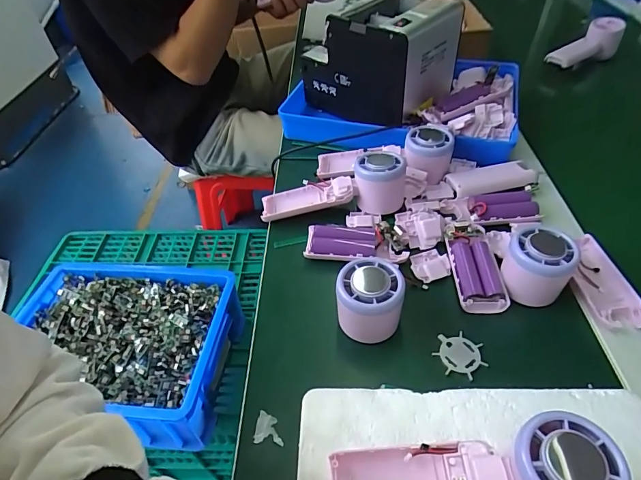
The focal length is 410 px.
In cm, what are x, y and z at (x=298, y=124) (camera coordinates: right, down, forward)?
(-3.0, -15.9, 55.9)

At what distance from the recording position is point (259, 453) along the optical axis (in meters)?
0.297

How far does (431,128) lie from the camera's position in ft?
1.637

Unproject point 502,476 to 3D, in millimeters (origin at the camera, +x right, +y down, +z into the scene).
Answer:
(107, 139, 235)

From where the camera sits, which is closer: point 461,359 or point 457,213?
point 461,359

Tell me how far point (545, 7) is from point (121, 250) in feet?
4.472

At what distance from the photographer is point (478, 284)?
1.214 feet

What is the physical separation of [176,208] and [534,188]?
1.510m

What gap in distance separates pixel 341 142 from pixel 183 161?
519mm

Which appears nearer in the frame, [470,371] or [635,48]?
[470,371]

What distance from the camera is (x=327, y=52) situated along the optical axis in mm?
559

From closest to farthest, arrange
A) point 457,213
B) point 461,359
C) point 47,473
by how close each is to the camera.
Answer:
point 47,473 → point 461,359 → point 457,213

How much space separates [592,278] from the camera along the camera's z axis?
0.379 metres

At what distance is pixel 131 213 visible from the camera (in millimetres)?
1691

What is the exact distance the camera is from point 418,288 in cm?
39.1

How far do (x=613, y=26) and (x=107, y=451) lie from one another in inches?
35.09

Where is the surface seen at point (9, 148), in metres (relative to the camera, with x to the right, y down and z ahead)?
(-1.308, -0.385, 1.737)

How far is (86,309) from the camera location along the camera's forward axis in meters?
0.673

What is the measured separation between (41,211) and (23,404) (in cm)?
179.0

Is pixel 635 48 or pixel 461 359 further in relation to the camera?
pixel 635 48

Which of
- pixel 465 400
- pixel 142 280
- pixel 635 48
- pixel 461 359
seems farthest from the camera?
pixel 635 48

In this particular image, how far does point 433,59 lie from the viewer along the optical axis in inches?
19.81

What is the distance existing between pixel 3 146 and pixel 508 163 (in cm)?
195.8
